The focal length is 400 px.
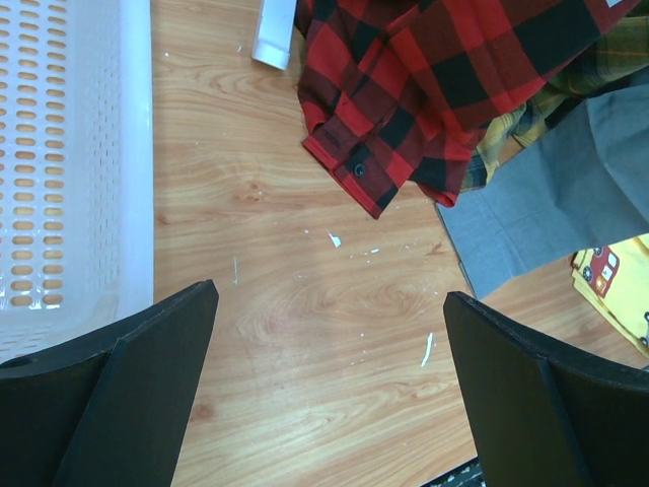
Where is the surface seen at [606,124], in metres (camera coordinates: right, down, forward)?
(0.277, -0.123, 0.392)

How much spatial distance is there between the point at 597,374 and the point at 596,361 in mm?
13

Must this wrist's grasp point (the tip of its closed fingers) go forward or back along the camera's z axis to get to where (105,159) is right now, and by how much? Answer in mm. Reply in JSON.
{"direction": "forward", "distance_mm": 74}

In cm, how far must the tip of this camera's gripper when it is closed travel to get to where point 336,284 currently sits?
19.9

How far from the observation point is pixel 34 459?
0.063 m

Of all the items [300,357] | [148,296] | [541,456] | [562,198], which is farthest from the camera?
[562,198]

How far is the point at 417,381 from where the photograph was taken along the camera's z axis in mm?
364

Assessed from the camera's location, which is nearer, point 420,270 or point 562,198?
point 420,270

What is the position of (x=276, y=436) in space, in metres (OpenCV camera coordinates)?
(-0.041, 0.143, 0.298)

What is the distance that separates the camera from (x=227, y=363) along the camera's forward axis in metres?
0.293

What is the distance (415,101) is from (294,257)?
193mm

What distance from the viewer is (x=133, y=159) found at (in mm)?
193

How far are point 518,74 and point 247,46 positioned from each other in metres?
0.232

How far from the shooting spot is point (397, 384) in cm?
35.4

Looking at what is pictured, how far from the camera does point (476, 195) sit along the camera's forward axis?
0.441 m

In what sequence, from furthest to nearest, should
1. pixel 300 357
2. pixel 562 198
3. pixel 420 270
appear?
pixel 562 198, pixel 420 270, pixel 300 357

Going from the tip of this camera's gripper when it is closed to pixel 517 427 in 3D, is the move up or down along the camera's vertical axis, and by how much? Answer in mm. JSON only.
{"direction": "down", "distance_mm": 23}

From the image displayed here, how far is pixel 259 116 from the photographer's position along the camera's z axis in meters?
0.347

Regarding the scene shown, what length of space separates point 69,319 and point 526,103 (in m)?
0.513

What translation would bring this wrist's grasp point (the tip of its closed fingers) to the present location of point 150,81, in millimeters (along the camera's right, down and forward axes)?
(-93, -104, 54)

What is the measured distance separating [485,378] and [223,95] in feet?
1.019

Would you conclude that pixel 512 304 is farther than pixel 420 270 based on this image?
Yes

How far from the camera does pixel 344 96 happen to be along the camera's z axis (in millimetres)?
361

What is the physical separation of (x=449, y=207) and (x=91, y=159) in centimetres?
32.3

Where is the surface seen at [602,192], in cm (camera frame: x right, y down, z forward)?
(29.5, -6.0, 42.5)

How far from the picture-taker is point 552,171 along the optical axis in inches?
18.98

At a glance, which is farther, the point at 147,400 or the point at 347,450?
the point at 347,450
